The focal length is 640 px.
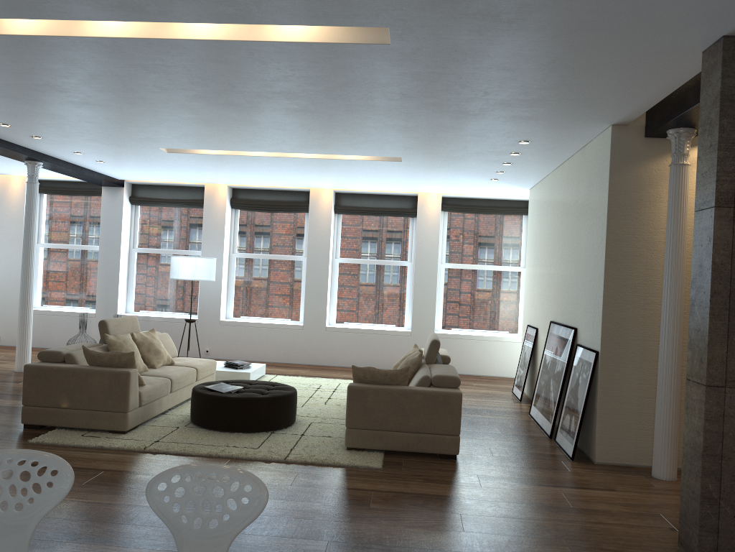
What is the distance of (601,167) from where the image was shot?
5.89 metres

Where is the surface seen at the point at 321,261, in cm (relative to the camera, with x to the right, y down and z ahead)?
(-78, -24, 1084)

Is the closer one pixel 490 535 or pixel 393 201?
pixel 490 535

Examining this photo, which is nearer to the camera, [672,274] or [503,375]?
[672,274]

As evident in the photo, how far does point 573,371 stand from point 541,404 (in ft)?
3.32

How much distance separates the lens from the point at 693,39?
3660 mm

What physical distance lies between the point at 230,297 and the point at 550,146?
6.61m

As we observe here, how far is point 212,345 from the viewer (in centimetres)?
1098

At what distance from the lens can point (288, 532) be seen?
3.77m

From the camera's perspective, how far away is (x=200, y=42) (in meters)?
4.12

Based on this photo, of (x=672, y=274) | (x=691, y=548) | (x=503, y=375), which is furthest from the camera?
(x=503, y=375)

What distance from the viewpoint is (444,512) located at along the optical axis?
13.9ft

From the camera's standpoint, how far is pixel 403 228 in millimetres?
11124

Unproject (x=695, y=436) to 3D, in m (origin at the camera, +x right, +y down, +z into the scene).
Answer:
(1.89, 0.93, 3.68)

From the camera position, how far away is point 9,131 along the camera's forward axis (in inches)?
289

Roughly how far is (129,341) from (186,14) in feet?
13.5

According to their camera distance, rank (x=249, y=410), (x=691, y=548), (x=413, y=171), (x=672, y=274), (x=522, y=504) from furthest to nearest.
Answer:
(x=413, y=171) > (x=249, y=410) > (x=672, y=274) > (x=522, y=504) > (x=691, y=548)

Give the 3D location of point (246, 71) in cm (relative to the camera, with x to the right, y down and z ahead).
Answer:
(-89, -150, 468)

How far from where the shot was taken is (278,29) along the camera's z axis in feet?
13.3

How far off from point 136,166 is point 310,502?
669 centimetres

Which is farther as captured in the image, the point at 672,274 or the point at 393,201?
the point at 393,201

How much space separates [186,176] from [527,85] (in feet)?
22.3

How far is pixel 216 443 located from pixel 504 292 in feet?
21.8
